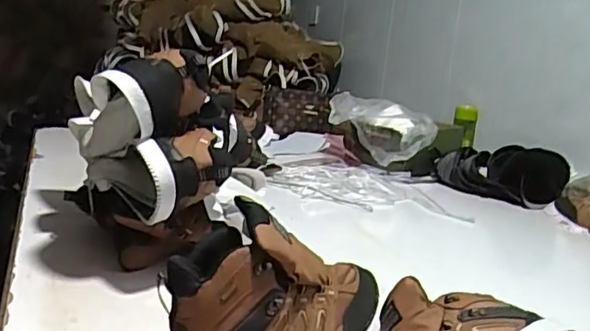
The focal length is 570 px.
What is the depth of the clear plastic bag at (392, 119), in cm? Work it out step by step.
Edges: (329, 101), (432, 142)
Actual span ≈ 29.2 cm
Span in the image = √((432 - 329)² + (142 - 101)²) = 111 px
Depth = focal length · actual span / span in the image = 570 · 29.2 / 111 = 149.9 cm
